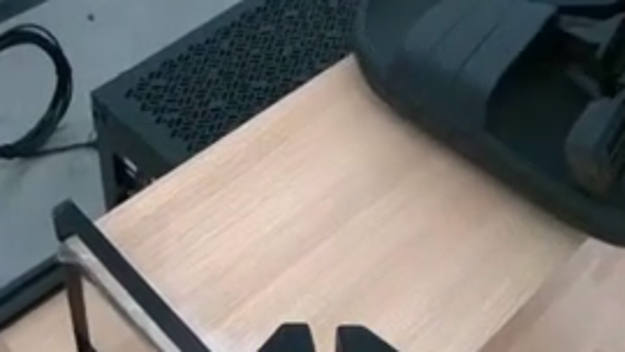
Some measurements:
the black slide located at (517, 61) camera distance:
44 cm
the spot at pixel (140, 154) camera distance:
102 cm
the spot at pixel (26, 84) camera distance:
171 cm
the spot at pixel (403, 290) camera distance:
42 cm
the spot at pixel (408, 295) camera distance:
42 cm
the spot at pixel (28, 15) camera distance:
191 cm
